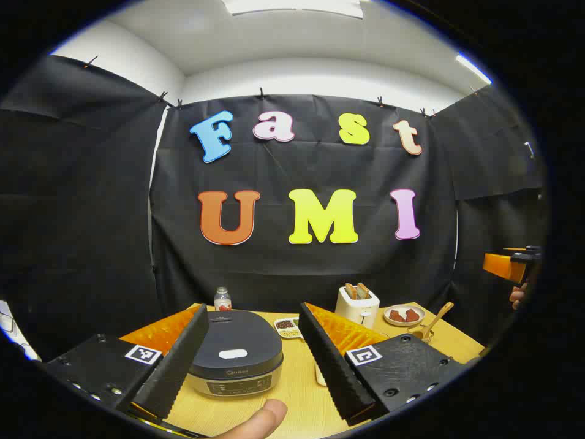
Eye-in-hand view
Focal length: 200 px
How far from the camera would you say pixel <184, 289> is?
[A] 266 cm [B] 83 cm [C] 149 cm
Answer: B
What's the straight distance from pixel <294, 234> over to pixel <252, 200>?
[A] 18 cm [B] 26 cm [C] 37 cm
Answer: B
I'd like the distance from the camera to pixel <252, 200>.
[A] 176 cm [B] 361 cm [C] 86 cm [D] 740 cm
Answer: C
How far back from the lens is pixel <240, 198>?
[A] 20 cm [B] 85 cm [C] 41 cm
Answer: B
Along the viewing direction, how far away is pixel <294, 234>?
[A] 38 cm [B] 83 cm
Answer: B
